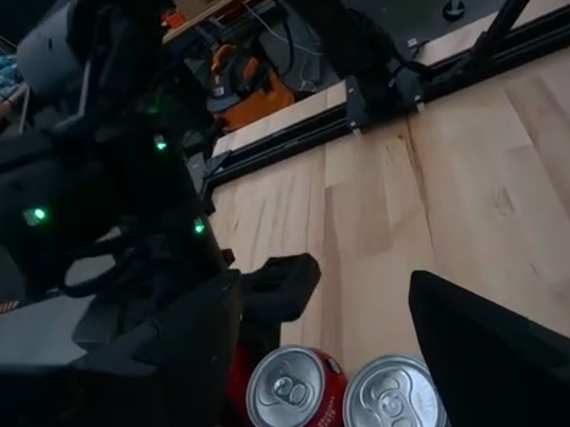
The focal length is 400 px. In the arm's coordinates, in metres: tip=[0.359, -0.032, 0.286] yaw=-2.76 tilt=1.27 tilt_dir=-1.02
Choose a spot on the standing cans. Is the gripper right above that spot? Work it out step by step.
Standing cans: at (297, 389)
Spot straight below the gripper: below the image
Error right in the image ≈ -0.073 m
Error up in the image ≈ 0.042 m
Image right, in the arm's axes = (cos(yaw), sin(yaw)) = (cos(-2.76), sin(-2.76)) = (-0.928, -0.372)
Image up, in the arm's axes = (-sin(yaw), cos(yaw)) = (0.372, -0.928)
Move = error right × image right + error up × image up = -0.073 × (-0.928, -0.372) + 0.042 × (0.372, -0.928) = (0.083, -0.012) m
Goal = tip + move = (0.359, -0.032) + (0.083, -0.012) = (0.442, -0.044) m
Distance to move = √(0.083² + (-0.012)²) = 0.084 m
Lined up (within 0.02 m)? 0.084 ≥ 0.02, so no
